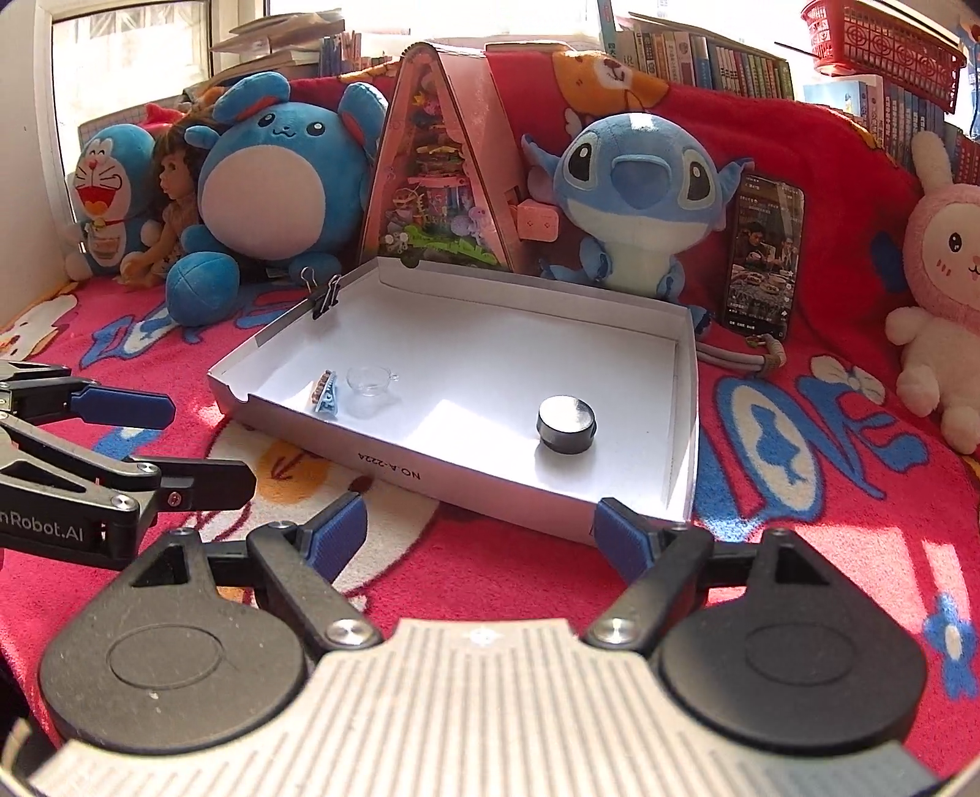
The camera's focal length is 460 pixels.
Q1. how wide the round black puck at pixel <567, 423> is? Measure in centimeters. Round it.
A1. 3 cm

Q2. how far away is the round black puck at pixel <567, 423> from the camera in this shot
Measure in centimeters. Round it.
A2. 26 cm

